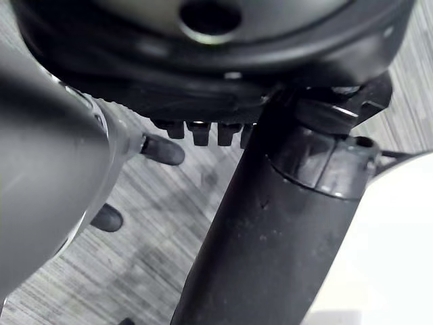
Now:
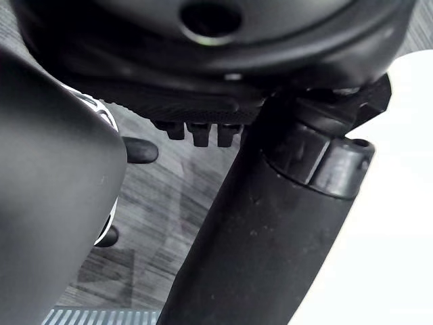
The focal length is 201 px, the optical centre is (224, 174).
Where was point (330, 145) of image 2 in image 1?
moved
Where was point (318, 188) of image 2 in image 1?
moved
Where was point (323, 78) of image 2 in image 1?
on the gripper
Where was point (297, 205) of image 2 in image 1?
moved
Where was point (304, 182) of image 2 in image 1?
moved
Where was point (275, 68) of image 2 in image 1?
on the gripper
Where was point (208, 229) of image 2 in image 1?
on the gripper
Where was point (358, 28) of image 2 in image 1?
on the gripper
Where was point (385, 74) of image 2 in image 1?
on the gripper
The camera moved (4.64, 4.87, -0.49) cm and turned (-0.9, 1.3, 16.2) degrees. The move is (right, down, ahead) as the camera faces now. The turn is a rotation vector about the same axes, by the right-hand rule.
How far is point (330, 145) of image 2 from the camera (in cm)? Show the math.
Match in image 1: it moved, so can't triangulate
Depth by eye ≈ 5.7 cm
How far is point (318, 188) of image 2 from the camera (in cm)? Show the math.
Match in image 1: it moved, so can't triangulate
Depth by eye ≈ 6.0 cm
